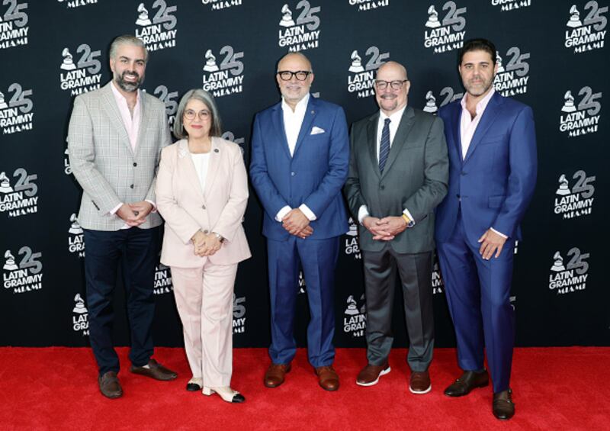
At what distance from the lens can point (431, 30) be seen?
3.88 m

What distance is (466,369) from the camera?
3498 millimetres

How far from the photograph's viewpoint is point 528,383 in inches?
141

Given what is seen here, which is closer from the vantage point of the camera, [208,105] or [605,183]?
[208,105]

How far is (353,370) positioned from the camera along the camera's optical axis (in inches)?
150

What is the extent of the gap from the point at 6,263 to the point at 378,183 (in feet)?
9.37

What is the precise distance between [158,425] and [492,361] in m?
1.93

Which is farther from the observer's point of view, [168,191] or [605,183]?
[605,183]

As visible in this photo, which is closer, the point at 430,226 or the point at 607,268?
the point at 430,226

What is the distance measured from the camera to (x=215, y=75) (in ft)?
13.0

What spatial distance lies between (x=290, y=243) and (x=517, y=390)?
1683mm

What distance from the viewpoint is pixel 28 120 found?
4027mm

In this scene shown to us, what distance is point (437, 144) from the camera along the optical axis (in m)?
3.29

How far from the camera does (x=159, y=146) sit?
11.5 ft

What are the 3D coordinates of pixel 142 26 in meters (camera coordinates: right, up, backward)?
(-1.14, 1.32, -3.92)

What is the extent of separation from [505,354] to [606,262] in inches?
56.8

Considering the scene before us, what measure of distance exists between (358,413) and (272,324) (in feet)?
2.61

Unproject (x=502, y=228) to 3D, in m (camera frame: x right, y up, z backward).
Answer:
(1.08, -0.07, -3.08)

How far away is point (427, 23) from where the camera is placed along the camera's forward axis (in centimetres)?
387

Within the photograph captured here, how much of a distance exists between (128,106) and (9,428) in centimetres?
194

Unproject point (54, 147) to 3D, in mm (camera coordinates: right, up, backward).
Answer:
(-1814, 492, -4066)
